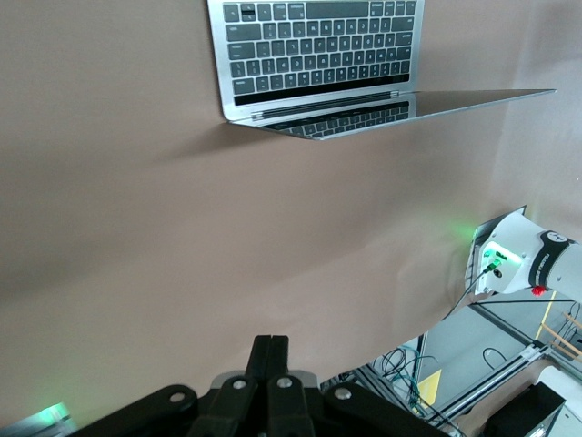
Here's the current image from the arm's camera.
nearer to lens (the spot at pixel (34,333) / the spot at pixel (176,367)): spot at pixel (34,333)
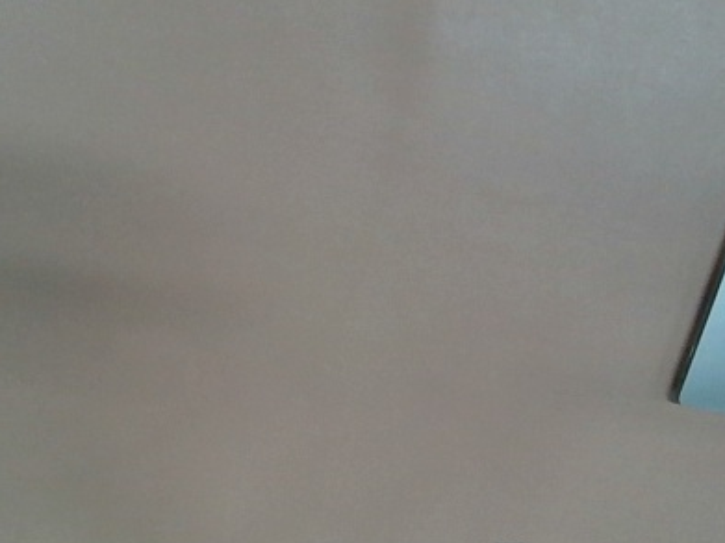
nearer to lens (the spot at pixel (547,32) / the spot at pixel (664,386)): spot at pixel (547,32)
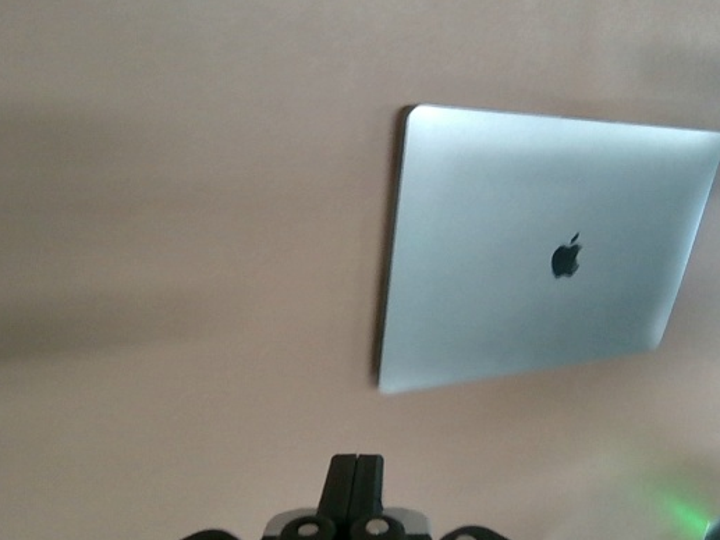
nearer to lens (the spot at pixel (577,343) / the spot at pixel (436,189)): spot at pixel (436,189)
